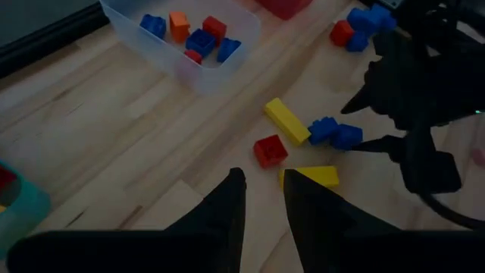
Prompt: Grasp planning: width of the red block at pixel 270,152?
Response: roughly 3.7 centimetres

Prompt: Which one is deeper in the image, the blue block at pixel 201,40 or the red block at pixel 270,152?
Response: the blue block

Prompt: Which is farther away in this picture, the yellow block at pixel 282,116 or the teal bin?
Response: the yellow block

